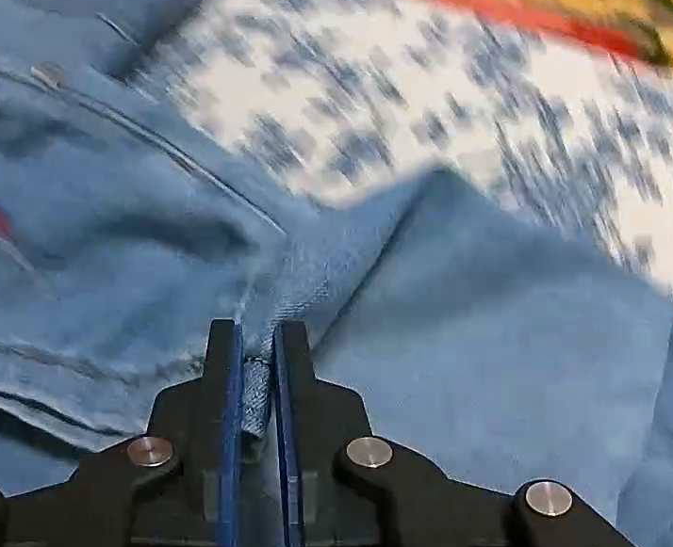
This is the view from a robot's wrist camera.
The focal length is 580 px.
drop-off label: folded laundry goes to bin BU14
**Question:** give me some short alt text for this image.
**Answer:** a robot gripper pinching a piece of blue denim-like clothing over a floral cloth.

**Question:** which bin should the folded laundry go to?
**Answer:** bin BU14

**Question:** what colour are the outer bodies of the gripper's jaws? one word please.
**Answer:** black

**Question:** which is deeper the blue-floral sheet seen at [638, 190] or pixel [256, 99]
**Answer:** My answer is pixel [256, 99].

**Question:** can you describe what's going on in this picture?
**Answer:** a black two-fingered gripper is closing around a fold of blue denim-like fabric. the fabric is lying rumpled on a white cloth with a blue floral pattern. there's also a bit of red and yellow up in the top right corner.

